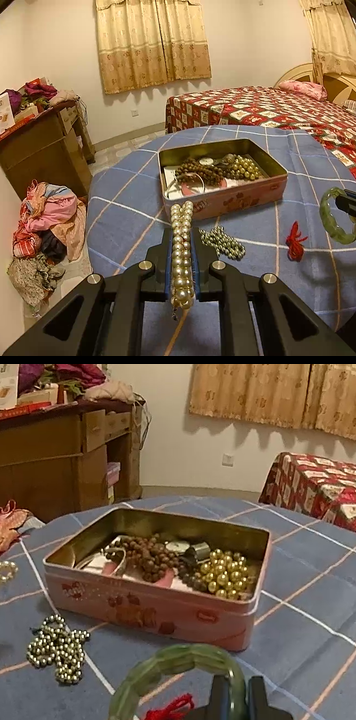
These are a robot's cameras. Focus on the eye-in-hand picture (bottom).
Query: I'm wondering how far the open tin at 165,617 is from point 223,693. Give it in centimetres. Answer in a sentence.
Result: distance from point 223,693 to the open tin at 165,617 is roughly 15.0 centimetres
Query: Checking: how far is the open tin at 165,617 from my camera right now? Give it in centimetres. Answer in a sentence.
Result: The z-distance from the camera to the open tin at 165,617 is 23.9 centimetres.
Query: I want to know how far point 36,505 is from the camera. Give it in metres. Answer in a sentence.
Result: Measured from the camera, point 36,505 is 1.281 metres away.
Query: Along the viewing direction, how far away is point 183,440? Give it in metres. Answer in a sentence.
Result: Point 183,440 is at a depth of 2.288 metres.
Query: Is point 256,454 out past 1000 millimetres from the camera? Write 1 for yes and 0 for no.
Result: 1
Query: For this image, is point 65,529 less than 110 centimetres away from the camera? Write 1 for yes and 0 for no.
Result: 1
